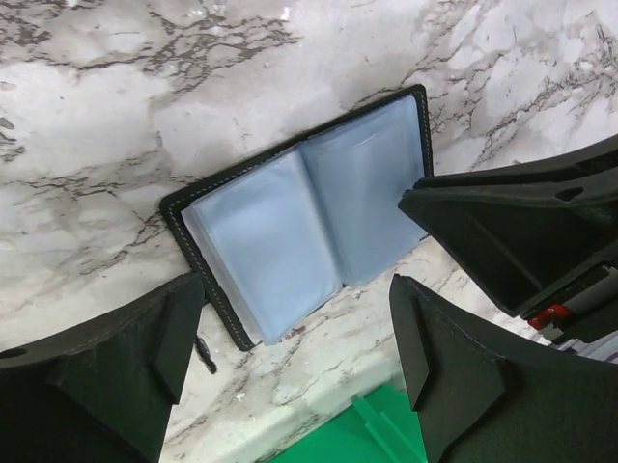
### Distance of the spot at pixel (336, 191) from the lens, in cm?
20

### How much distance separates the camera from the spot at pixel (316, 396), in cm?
28

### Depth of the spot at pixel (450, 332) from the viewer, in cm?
9

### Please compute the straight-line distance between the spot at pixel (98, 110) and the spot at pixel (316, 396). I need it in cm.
24

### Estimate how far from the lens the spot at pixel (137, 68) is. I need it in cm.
15

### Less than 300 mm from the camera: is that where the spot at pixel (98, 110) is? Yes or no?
yes

